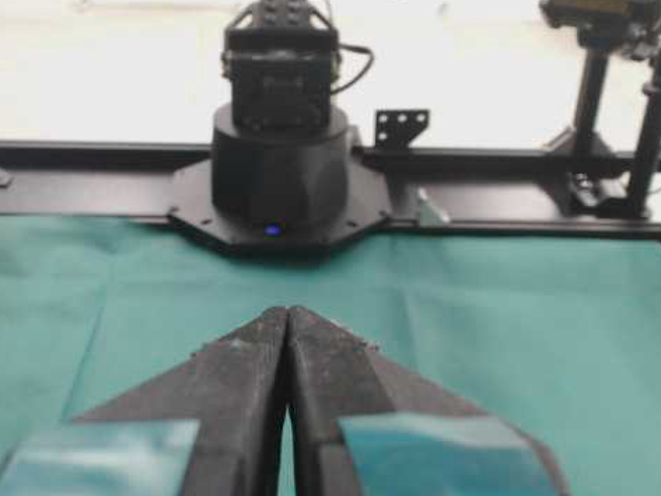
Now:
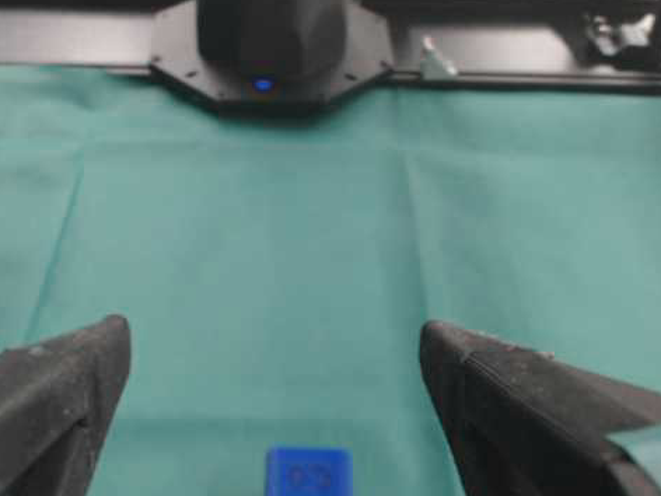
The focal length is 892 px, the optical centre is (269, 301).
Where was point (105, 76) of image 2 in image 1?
[127, 224]
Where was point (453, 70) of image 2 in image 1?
[446, 218]
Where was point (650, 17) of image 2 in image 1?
[627, 174]
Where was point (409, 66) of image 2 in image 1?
[406, 215]
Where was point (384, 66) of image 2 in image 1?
[382, 215]
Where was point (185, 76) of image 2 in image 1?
[200, 223]
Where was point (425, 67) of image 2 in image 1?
[420, 216]
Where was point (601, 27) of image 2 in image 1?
[583, 182]
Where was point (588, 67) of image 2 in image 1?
[572, 216]
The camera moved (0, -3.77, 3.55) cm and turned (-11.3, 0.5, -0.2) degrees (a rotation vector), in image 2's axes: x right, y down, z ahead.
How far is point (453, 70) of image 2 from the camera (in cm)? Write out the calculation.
In image 1: (446, 218)
Lens distortion: small
Without the rotation = (446, 218) rotated by (11.3, -0.5, 0.2) degrees = (445, 36)
Shift in y = 36 - 70 = -34 px
Pixels from centre = 36 - 301 = -265 px
Depth = (focal length × move down - pixels from centre × move ahead) / shift = (892 × (-3.77) - (-265) × 3.55) / (-34) = (-3362.84 - (-940.75)) / (-34) = -2422.09 / (-34) = 71.2 cm
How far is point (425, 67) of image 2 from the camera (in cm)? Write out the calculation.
In image 1: (420, 216)
Lens distortion: small
Without the rotation = (420, 216) rotated by (11.3, -0.5, 0.2) degrees = (418, 33)
Shift in y = 33 - 67 = -34 px
Pixels from centre = 33 - 301 = -268 px
Depth = (focal length × move down - pixels from centre × move ahead) / shift = (892 × (-3.77) - (-268) × 3.55) / (-34) = (-3362.84 - (-951.4)) / (-34) = -2411.44 / (-34) = 70.9 cm
